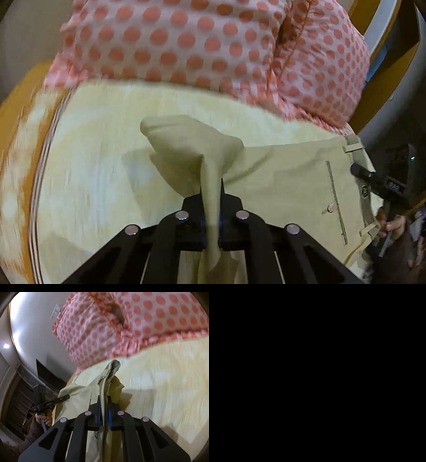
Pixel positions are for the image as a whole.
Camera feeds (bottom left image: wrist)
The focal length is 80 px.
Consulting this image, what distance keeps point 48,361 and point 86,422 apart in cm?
129.7

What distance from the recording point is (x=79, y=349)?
16.73 inches

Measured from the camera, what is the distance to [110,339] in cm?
31.0

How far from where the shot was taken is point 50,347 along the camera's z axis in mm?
723

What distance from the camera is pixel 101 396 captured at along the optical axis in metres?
0.101

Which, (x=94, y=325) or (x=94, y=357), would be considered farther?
(x=94, y=357)

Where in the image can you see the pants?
(108,375)

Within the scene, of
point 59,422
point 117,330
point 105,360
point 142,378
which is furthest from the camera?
point 105,360

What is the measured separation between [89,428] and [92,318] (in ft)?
1.217

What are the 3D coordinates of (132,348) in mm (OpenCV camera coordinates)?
(98, -99, 254)

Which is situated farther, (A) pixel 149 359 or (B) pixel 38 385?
(B) pixel 38 385

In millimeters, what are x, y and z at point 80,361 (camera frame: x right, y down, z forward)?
(-152, -99, 487)

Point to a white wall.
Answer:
(32,324)

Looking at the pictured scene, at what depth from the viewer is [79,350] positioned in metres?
0.429

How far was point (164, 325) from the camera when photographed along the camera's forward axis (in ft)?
0.471

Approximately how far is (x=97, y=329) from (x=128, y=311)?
0.158m

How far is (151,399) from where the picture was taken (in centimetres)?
12.5

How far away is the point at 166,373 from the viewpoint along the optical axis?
0.128 m

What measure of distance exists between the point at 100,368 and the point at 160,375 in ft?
0.837
